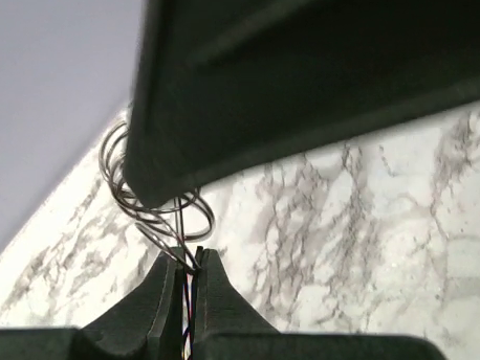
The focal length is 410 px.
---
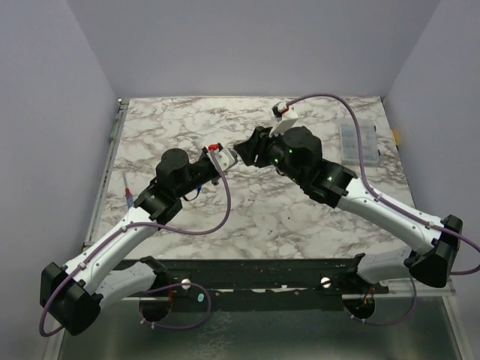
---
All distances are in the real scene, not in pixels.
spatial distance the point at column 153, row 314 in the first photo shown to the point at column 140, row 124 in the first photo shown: 41 mm.
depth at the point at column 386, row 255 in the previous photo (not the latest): 408 mm.
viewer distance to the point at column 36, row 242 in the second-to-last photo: 585 mm.
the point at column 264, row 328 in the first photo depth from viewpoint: 78 mm.
